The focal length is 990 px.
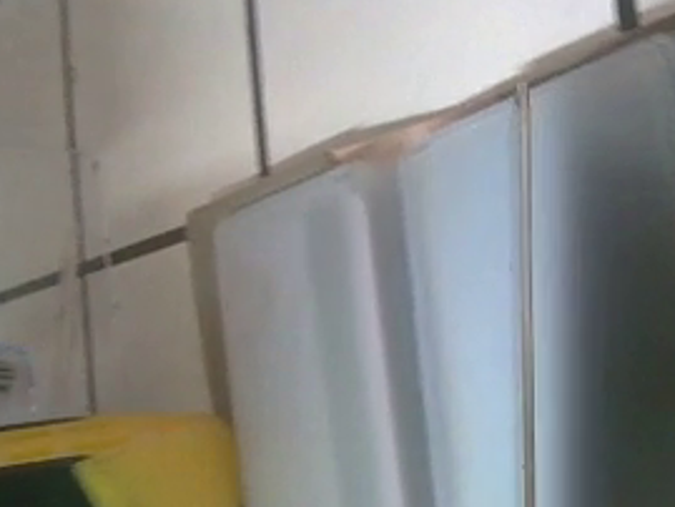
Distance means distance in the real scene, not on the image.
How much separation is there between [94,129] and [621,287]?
196 mm

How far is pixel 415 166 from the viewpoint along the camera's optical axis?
0.540 feet

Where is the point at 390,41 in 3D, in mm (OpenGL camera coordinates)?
(10, 39, -185)

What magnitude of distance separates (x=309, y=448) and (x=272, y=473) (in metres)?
0.015

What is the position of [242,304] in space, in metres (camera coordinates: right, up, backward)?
(-0.019, -0.011, -0.207)

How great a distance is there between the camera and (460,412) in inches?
6.04

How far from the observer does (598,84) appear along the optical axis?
0.438ft

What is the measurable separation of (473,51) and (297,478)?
3.34 inches

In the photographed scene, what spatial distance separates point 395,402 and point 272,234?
0.049m

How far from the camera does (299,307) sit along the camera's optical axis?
0.189 meters

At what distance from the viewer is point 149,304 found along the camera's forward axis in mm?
262

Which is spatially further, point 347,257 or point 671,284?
point 347,257

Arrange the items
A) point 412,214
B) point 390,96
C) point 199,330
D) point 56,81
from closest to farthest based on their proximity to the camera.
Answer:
point 412,214, point 390,96, point 199,330, point 56,81

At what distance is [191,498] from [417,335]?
67 mm

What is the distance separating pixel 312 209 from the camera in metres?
0.188

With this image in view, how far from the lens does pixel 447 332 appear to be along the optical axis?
6.14 inches

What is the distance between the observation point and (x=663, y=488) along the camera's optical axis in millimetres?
123

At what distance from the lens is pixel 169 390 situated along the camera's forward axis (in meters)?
0.253

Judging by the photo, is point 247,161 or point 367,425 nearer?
point 367,425

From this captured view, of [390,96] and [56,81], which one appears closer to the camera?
[390,96]

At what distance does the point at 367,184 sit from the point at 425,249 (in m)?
0.019

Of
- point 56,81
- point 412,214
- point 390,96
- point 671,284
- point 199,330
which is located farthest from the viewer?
point 56,81

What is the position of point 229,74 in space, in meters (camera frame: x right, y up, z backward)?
(-0.023, 0.040, -0.232)
